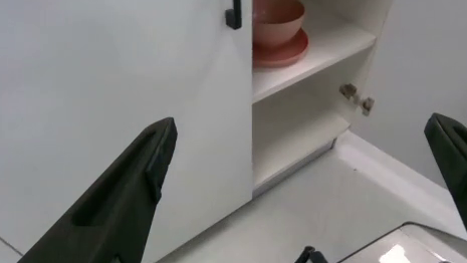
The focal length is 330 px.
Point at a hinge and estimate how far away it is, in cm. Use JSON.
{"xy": [346, 88], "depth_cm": 89.6}
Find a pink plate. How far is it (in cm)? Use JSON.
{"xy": [279, 56], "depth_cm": 65.7}
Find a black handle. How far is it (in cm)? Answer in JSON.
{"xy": [233, 13], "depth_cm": 40.5}
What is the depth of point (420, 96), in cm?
76.0
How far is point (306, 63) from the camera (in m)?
0.675
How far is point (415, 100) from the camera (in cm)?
77.6
